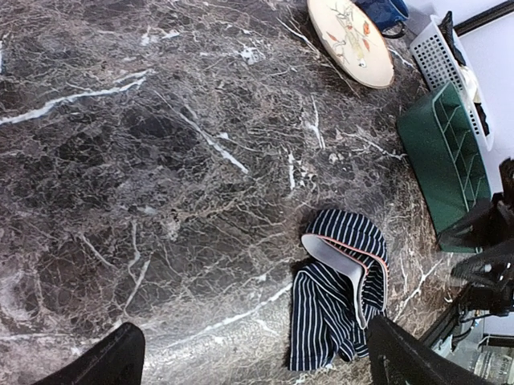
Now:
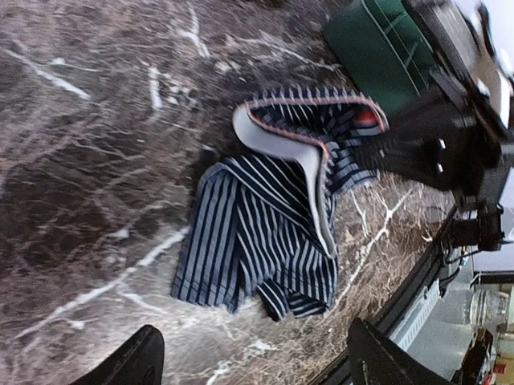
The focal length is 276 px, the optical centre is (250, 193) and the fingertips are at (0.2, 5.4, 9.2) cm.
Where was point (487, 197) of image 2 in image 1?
[505, 276]
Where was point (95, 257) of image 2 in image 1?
[242, 292]
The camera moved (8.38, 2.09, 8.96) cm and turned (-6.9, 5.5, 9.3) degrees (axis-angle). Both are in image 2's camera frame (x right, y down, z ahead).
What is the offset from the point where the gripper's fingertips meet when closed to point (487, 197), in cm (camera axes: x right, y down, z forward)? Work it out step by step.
In image 1: (505, 276)
Lens distortion: too large to triangulate
Depth by eye ≈ 14.0 cm
Right of the camera ≈ 16.2 cm
Down from the camera ≈ 0.3 cm
From the fingertips = (right, down, depth) - fingertips = (16.2, 0.3, 14.0) - (0.2, 5.4, 9.2) = (16.0, -5.1, 4.8) cm
Would closing now pinch that exact spot? no
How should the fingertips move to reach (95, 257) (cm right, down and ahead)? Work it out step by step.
In image 1: (242, 292)
Lens distortion: too large to triangulate
Depth by eye ≈ 16.0 cm
Right of the camera ≈ -10.2 cm
Down from the camera ≈ 4.2 cm
From the fingertips = (right, down, depth) - fingertips = (-10.2, 4.2, 16.0) - (0.2, 5.4, 9.2) = (-10.4, -1.2, 6.8) cm
Would closing now pinch that exact spot? no
